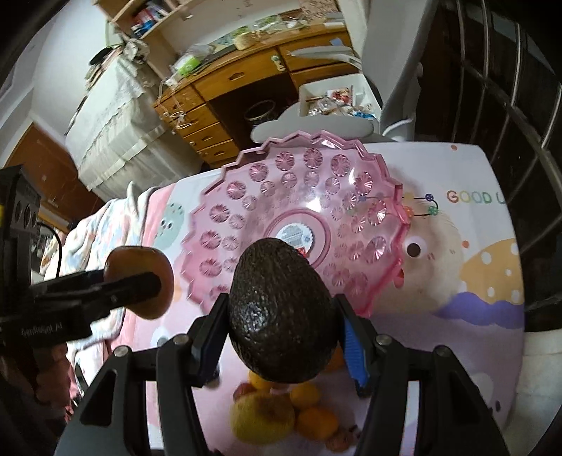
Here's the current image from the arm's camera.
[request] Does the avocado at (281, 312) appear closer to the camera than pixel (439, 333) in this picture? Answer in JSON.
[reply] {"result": true}
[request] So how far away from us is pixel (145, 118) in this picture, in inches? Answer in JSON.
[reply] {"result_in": 40.2}
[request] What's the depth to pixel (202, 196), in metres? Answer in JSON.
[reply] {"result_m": 0.304}
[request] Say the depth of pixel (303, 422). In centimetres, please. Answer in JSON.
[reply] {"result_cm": 16.4}
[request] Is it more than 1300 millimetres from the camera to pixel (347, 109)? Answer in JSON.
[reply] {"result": false}
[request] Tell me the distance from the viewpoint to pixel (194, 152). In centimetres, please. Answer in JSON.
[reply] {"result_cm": 143.6}
